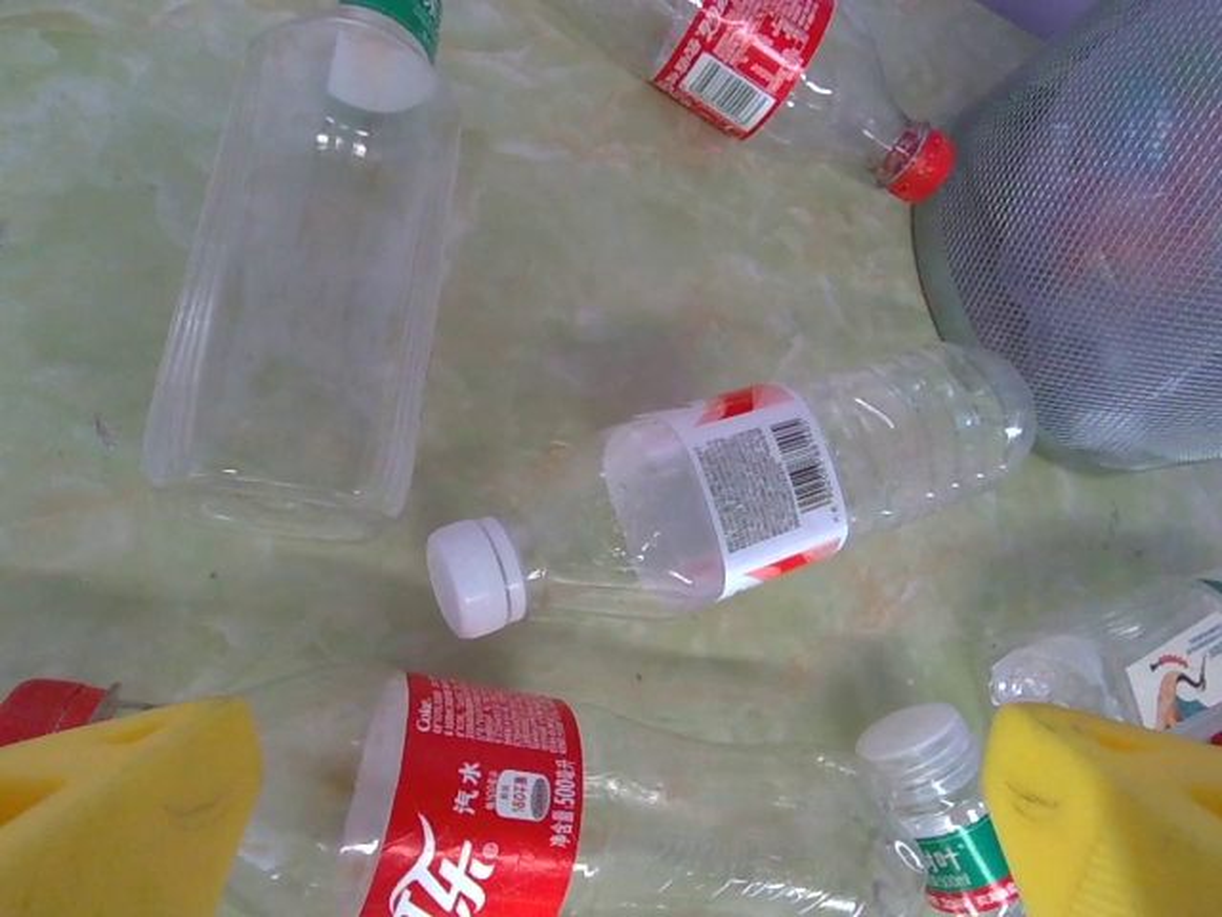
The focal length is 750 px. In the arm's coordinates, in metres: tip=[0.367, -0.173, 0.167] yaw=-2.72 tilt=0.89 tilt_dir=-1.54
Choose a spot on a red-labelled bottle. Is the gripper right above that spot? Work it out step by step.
Red-labelled bottle: pixel (461, 841)
Going straight down, the gripper lands at: (440, 685)
Error right in the image: about 0.005 m
Error up in the image: about -0.034 m
Image right, in the arm's axes = (cos(yaw), sin(yaw)) = (cos(-2.72), sin(-2.72)) = (-0.912, -0.409)
Image up, in the arm's axes = (-sin(yaw), cos(yaw)) = (0.409, -0.912)
Move = error right * image right + error up * image up = 0.005 * (-0.912, -0.409) + (-0.034) * (0.409, -0.912) = (-0.018, 0.029) m
Goal = tip + move = (0.367, -0.173) + (-0.018, 0.029) = (0.349, -0.144) m
Distance to move = sqrt((-0.018)^2 + 0.029^2) = 0.034 m
Lined up (within 0.02 m)? 0.034 >= 0.02, so no
